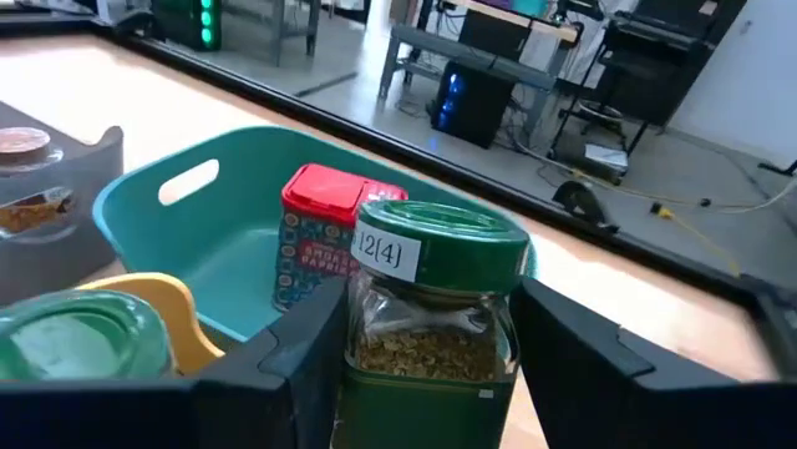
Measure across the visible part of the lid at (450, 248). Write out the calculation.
Real size: about 4.0 cm
Opposite edges: (355, 231), (526, 262)
Size in the image = sqrt((526 - 355)^2 + (262 - 231)^2) = 174 px
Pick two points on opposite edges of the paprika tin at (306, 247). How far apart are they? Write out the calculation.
Real size: about 8.9 cm
Opposite edges: (274, 293), (356, 176)
Size in the image = sqrt((356 - 274)^2 + (293 - 176)^2) = 143 px
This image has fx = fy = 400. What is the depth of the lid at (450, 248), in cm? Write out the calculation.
Depth = focal length * real size / size in the image = 400 * 4.0 / 174 = 9.2 cm
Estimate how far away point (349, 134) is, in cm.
48.0
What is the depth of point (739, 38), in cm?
351.4
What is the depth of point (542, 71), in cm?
302.4
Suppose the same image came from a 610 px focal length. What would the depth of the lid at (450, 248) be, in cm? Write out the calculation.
Depth = focal length * real size / size in the image = 610 * 4.0 / 174 = 14.0 cm
